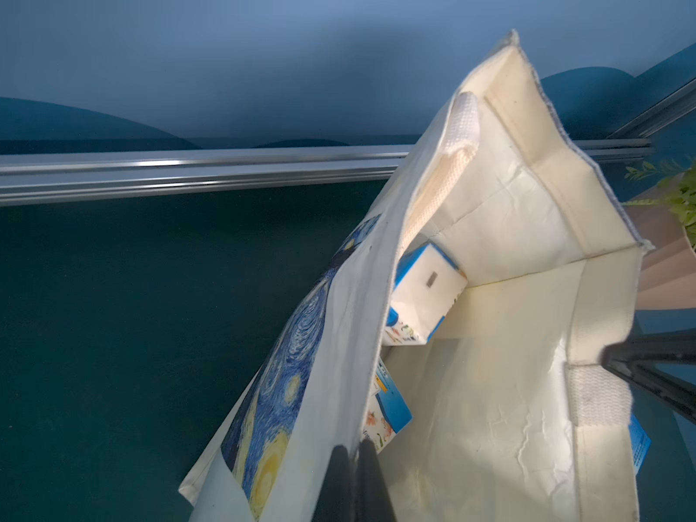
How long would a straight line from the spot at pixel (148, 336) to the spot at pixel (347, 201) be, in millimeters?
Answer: 296
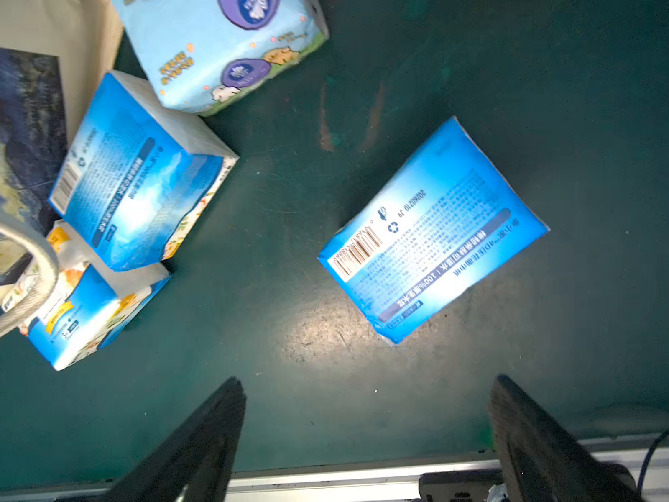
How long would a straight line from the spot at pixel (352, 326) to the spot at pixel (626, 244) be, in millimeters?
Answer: 244
